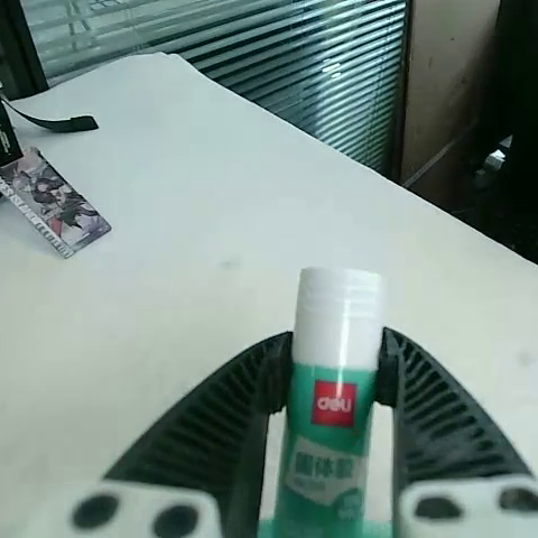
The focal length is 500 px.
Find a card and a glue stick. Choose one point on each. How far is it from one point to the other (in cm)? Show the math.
Card: at (48, 203), depth ≈ 41.9 cm
Glue stick: at (330, 430), depth ≈ 12.2 cm
Offset across the image ≈ 25.7 cm
Depth offset = 41.9 - 12.2 = 29.7 cm
Total distance = √(offset across the image² + depth offset²) = √(25.7² + 29.7²) = 39.3 cm
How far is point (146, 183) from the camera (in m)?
0.498
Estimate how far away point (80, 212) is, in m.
0.433
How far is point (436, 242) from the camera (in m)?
0.496
